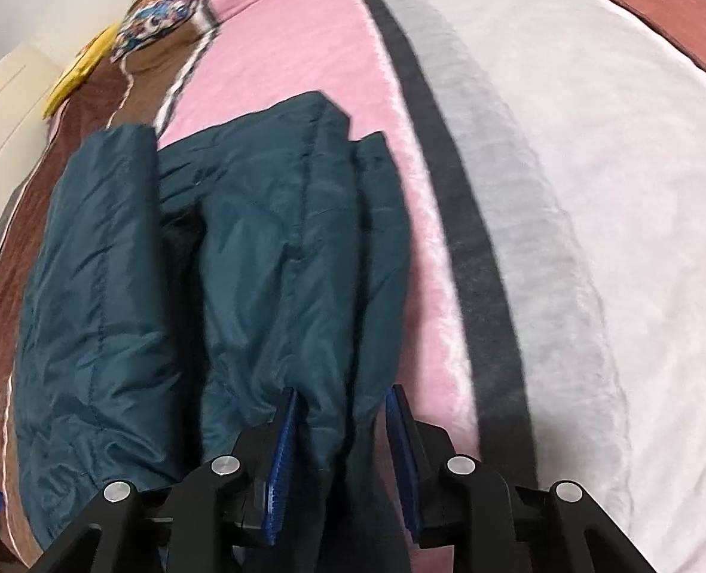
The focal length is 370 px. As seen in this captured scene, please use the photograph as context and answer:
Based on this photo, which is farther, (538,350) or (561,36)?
(561,36)

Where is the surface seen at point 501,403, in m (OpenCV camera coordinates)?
(0.076, 0.058, 0.169)

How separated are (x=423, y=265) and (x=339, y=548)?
0.158 m

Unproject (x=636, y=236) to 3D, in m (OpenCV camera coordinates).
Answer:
(0.173, -0.034, 0.172)

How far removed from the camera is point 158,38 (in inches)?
31.53

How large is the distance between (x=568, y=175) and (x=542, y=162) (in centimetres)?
2.0

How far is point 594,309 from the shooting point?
6.61 inches

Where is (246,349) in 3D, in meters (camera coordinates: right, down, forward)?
(-0.044, 0.025, 0.144)

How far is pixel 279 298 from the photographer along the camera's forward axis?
0.503 ft

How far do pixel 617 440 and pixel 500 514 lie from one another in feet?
0.441

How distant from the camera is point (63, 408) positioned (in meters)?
0.133

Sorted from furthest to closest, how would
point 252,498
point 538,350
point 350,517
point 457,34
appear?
1. point 457,34
2. point 538,350
3. point 350,517
4. point 252,498

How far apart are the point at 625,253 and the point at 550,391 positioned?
9.6 centimetres

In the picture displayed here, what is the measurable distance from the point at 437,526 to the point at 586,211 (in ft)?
0.674

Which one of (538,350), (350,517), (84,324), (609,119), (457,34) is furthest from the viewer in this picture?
(457,34)

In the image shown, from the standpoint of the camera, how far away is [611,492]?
0.123 m

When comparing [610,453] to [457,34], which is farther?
[457,34]

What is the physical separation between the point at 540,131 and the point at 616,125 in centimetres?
6.7

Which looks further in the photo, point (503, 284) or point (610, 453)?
point (503, 284)

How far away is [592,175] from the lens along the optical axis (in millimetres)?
198

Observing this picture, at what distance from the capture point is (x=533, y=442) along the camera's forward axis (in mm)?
154

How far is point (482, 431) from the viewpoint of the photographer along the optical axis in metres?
0.165

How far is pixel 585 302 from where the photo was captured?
0.172 meters
